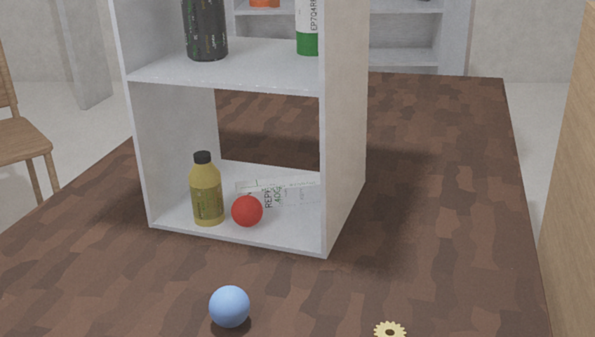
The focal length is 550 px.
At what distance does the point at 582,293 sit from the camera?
1325mm

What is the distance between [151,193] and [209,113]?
246mm

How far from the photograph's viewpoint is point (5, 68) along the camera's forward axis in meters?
2.162

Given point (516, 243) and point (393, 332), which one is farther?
point (516, 243)

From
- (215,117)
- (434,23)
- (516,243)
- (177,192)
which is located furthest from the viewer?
(434,23)

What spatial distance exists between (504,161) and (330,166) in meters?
0.532

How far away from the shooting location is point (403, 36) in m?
2.375

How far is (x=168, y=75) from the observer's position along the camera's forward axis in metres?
0.860

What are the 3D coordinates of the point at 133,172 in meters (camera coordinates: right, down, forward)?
(-0.359, 0.008, 1.200)

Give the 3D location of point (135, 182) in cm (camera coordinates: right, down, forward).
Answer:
(-34.2, 2.9, 115.8)

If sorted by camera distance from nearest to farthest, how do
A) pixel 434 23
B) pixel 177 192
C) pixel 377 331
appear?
1. pixel 377 331
2. pixel 177 192
3. pixel 434 23

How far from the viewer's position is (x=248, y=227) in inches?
37.87

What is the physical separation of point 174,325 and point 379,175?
554 millimetres

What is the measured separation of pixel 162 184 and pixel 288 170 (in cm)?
27.9

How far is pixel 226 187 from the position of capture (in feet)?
3.634

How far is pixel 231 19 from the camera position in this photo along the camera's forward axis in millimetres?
2163

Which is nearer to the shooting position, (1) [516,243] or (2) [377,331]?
(2) [377,331]

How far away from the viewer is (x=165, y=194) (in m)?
1.021

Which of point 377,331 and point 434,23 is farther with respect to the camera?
point 434,23

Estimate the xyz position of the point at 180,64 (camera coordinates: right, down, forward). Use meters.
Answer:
(-0.196, -0.174, 0.915)

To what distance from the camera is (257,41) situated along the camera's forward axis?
41.05 inches

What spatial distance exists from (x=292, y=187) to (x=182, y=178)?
8.80 inches

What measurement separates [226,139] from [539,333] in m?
0.841
